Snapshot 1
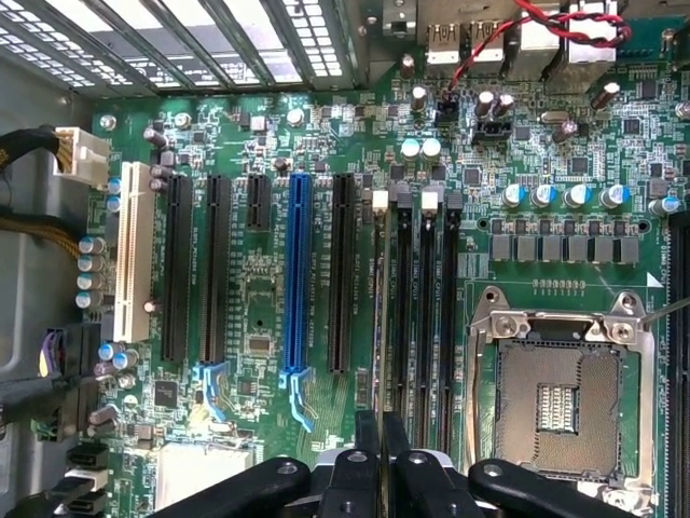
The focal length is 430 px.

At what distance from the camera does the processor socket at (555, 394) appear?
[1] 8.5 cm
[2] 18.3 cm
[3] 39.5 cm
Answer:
2
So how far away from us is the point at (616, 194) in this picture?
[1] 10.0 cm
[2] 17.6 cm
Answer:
2
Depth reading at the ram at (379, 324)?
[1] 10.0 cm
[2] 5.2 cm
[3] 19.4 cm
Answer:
3
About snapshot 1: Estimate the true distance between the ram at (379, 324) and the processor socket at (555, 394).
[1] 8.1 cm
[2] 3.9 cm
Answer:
1
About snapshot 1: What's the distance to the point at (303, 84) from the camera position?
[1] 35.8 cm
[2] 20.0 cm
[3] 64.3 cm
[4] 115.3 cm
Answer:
2
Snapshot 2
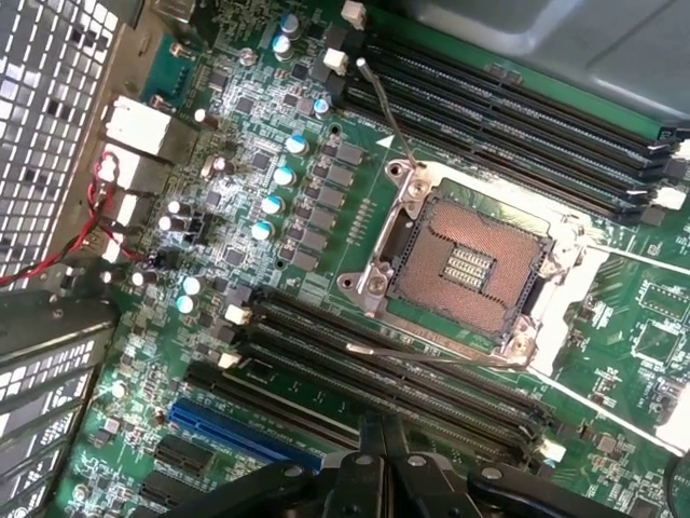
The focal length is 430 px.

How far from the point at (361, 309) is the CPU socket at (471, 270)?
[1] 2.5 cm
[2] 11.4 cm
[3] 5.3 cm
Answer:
3
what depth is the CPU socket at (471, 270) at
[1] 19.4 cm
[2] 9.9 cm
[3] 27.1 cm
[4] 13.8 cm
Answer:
1
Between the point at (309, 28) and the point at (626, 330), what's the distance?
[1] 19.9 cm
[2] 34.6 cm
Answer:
1
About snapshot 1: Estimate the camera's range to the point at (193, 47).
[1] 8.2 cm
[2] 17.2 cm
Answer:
2
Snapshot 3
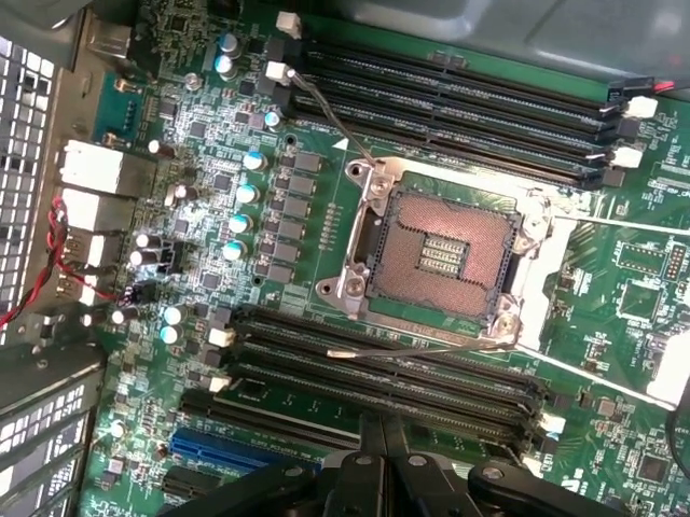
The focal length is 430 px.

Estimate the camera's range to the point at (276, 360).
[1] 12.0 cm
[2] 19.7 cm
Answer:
2
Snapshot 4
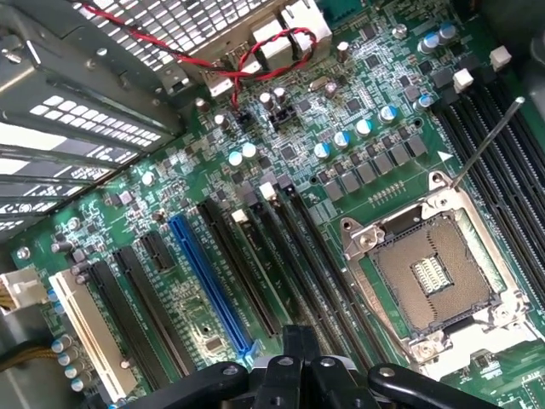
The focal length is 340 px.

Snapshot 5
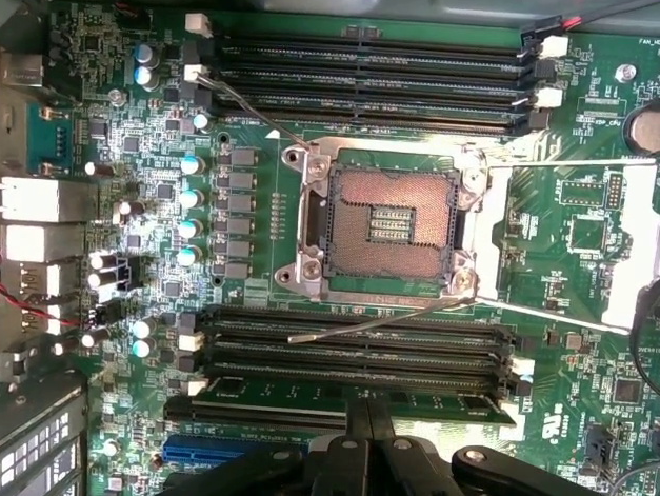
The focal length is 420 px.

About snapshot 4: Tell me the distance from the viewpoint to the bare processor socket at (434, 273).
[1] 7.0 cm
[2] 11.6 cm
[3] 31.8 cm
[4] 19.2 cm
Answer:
4
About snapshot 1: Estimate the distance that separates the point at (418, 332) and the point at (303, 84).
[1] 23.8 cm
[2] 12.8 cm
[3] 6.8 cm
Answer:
2
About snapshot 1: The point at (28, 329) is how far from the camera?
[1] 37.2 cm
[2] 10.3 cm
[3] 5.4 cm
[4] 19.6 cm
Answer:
4
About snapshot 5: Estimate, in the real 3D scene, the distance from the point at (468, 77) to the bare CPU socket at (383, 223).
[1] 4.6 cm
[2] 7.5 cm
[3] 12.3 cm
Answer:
2
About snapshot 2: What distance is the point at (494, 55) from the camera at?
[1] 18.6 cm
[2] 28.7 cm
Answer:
1
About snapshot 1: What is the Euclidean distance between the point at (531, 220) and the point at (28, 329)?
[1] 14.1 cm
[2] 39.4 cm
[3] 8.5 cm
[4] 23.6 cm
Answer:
4
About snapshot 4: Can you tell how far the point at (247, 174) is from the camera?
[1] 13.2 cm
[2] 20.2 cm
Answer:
2
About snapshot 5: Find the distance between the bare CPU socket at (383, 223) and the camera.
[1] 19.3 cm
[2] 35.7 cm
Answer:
1
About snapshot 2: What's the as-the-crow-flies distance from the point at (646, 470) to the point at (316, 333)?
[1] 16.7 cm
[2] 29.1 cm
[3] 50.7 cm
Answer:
1
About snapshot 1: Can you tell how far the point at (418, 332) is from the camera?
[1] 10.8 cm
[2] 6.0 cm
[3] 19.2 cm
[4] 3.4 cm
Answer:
3
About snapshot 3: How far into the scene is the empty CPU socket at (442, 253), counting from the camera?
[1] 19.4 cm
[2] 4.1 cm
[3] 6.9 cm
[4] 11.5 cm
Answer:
1
